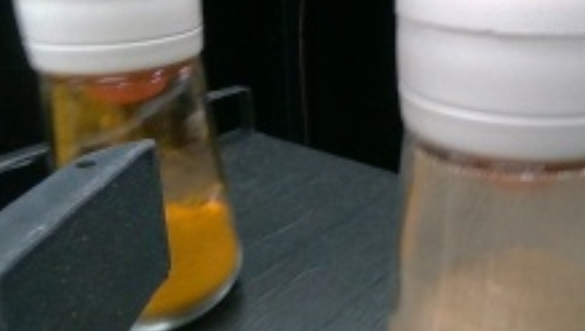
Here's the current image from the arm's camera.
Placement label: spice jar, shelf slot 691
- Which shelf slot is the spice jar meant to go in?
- Slot 691
- i need the depth for the brown-powder jar at (514,201)
Use centimeters.
- Depth: 11.2 centimetres.
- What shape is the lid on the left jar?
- Round, like a short cylinder
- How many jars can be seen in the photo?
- Two jars
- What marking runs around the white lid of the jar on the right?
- Thin horizontal grooves run around the lid.
